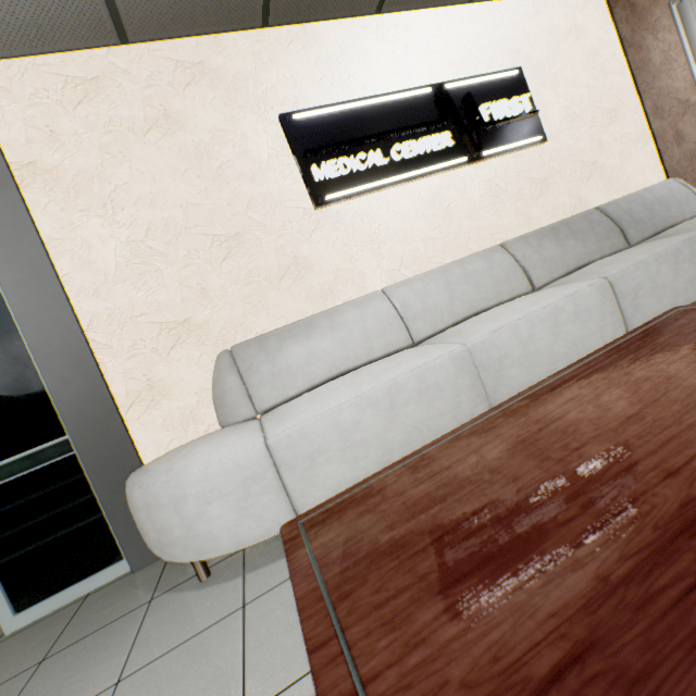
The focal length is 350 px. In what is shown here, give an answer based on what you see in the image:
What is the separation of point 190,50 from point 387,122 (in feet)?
5.05

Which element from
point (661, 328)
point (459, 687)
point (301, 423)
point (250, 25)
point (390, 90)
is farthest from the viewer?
point (390, 90)

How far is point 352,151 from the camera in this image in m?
2.78

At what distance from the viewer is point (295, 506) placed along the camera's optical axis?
166 cm

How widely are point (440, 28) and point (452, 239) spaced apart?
195cm

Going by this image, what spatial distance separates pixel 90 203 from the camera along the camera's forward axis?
2283mm

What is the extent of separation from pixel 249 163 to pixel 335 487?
2.34 metres

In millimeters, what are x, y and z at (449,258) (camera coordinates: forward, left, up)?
(3041, -889, 784)

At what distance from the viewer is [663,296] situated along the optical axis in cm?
245

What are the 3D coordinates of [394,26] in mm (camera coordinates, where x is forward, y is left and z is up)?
(3021, -401, 2790)

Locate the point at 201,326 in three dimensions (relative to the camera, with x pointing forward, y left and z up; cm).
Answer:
(243, 102, 15)

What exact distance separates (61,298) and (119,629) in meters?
1.87

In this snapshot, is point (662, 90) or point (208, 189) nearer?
point (208, 189)

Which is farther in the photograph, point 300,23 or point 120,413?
point 300,23

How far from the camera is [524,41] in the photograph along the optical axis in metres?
3.44

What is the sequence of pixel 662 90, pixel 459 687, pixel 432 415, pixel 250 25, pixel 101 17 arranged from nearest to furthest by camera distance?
pixel 459 687 < pixel 432 415 < pixel 101 17 < pixel 250 25 < pixel 662 90

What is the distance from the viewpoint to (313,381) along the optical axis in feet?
7.61

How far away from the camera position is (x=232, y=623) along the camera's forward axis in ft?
4.60

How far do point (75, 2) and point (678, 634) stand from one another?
3446 mm

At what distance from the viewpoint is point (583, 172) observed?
355cm

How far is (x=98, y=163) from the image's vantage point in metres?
2.31

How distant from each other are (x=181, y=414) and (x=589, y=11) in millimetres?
5669
